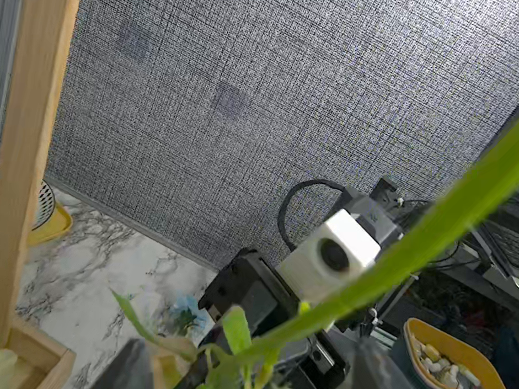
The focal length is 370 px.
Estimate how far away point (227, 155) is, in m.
0.821
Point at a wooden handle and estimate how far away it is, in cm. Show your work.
Position in the image: (47, 11)
Opposite edges: (9, 97), (57, 104)
Size in pixels = √((57 − 9)² + (104 − 97)²) = 49 px
Actual size ≈ 4.8 cm
Depth = focal length × actual size / size in pixels = 370 × 4.8 / 49 = 36.2 cm
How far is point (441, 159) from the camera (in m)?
0.749
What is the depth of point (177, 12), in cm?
73.9
